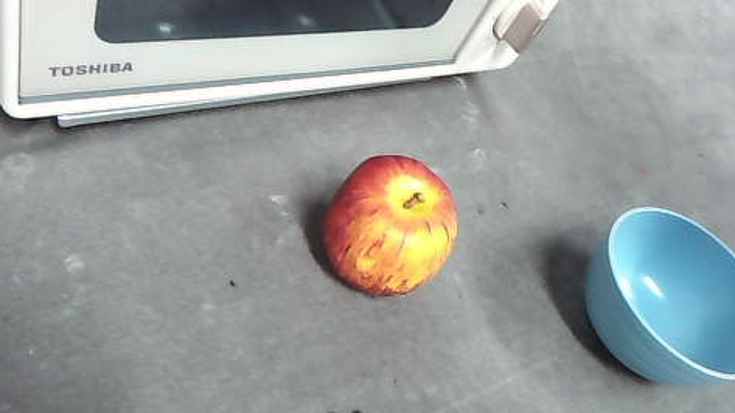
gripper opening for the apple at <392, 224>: 0.077 m
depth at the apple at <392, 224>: 0.369 m
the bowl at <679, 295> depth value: 0.490 m
